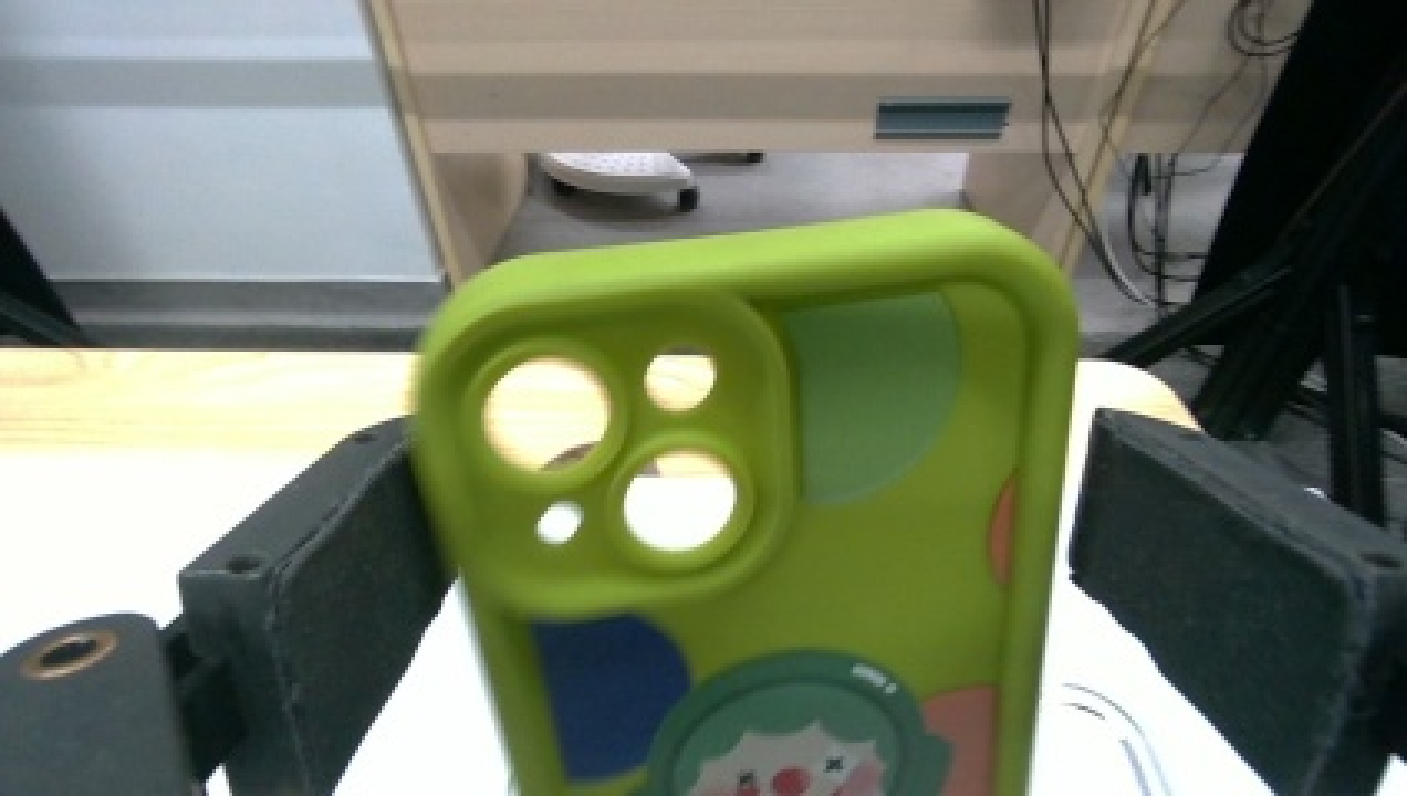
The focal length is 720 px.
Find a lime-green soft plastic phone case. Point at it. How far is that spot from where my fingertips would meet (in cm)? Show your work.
Where the fingertips would meet: at (758, 439), depth ≈ 11.2 cm
Lime-green soft plastic phone case: at (758, 575), depth ≈ 8.4 cm
Ahead = object depth - fingertip depth = 8.4 - 11.2 = -2.8 cm
Right of the fingertips ≈ -0.2 cm
Down from the fingertips ≈ 1.4 cm
Total distance = √(ahead² + right² + down²) = √((-2.8)² + (-0.2)² + 1.4²) = 3.1 cm
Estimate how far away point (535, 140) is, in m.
1.263
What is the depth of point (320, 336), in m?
1.444
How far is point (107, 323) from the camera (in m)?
1.475
